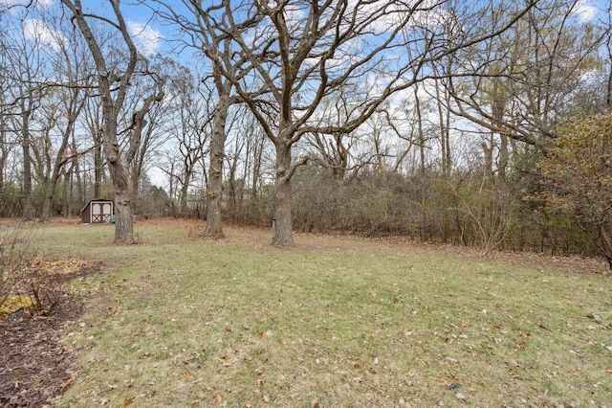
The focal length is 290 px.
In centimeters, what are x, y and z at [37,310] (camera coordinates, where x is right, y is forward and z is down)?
(-325, 351, 129)

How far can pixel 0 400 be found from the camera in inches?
84.9

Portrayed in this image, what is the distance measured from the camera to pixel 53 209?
2388cm

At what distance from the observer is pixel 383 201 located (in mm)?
12953

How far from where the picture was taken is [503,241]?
380 inches

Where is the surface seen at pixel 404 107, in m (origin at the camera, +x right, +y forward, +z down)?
(6.33, 18.53, -6.14)

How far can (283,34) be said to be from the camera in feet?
22.6

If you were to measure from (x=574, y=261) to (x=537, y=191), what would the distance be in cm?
248

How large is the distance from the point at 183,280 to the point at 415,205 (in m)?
9.65

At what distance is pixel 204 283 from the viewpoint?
15.7 ft

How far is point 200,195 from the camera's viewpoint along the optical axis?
76.1 feet

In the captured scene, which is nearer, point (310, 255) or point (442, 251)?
point (310, 255)

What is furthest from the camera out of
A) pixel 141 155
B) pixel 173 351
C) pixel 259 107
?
pixel 141 155

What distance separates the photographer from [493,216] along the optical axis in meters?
8.41

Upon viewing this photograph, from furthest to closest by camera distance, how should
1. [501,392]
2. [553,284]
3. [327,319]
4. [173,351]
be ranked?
[553,284], [327,319], [173,351], [501,392]

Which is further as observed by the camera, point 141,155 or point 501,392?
point 141,155

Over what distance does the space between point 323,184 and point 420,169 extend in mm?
4929

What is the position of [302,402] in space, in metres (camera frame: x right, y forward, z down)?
(-0.03, 2.28, 1.56)

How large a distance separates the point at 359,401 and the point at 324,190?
42.9ft

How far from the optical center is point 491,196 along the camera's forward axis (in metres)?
8.70

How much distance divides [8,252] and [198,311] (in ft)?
7.11

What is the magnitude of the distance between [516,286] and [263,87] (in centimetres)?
975
